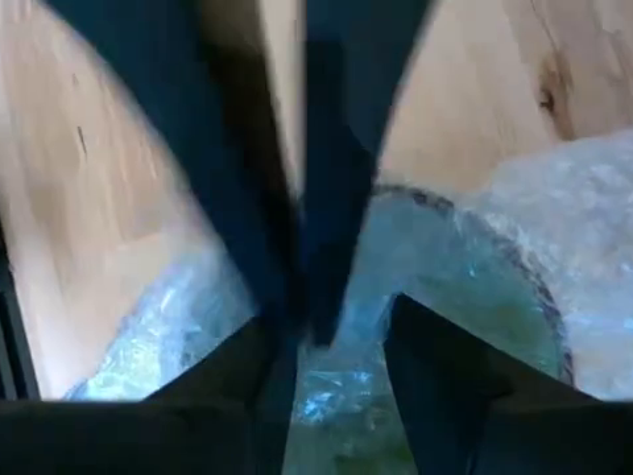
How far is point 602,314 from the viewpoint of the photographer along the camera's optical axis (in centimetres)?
18.9

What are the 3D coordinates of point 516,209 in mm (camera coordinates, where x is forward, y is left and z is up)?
(195, -90, 13)

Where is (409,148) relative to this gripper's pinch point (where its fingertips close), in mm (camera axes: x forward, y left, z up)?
(91, -35, 60)

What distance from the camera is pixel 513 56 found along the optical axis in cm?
19.7

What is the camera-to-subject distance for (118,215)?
0.215 m

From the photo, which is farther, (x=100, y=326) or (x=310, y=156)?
(x=100, y=326)

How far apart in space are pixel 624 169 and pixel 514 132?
4.9 cm

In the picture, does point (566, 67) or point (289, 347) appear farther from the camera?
point (566, 67)

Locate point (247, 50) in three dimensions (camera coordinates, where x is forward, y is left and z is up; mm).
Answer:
(60, 10, 26)

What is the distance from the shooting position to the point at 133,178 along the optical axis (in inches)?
8.46

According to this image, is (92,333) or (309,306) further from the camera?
(92,333)

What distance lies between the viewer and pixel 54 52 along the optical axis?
22.3 cm

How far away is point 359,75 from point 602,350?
0.192 m

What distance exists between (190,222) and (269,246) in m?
0.150

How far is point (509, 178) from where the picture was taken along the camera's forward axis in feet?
0.641

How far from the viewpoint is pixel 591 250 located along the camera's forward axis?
191 mm

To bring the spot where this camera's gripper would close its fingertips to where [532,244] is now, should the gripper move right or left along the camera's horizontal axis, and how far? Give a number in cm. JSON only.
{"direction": "right", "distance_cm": 8.9}

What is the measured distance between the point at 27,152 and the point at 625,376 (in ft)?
1.012

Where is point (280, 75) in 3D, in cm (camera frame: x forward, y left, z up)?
(20.5, 1.7, 7.7)

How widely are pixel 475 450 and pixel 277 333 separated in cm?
3.7

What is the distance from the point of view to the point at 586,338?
0.190 meters

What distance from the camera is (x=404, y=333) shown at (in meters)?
0.088

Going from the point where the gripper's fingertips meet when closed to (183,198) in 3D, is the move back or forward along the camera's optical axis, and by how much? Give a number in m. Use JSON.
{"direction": "forward", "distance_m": 0.102}

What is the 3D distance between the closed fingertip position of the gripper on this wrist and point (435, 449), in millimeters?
41
